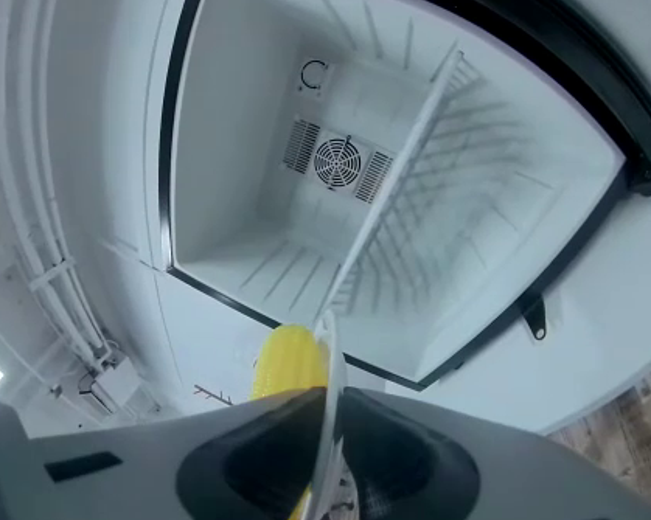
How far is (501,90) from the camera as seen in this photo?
0.177 meters

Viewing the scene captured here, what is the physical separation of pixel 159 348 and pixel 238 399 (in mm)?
1050

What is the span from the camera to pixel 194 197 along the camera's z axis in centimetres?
29.9

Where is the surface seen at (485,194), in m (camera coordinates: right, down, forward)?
(0.266, -0.113, 0.342)

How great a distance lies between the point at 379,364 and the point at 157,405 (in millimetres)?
5776

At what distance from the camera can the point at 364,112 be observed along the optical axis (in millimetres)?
345

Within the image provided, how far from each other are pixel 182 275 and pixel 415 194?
0.406 metres

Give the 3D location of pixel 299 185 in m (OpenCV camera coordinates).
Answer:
(-0.051, -0.142, 0.438)

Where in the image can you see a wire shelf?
(463,162)

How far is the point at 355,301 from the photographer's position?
0.400 m

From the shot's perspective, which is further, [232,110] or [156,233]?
[156,233]

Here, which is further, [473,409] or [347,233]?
[347,233]

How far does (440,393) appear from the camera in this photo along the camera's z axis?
1.044ft

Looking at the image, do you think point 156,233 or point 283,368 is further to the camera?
point 156,233

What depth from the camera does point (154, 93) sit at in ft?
2.821

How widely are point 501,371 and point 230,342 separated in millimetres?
1753

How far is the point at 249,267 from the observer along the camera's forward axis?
1.238 ft

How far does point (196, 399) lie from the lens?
2.730m
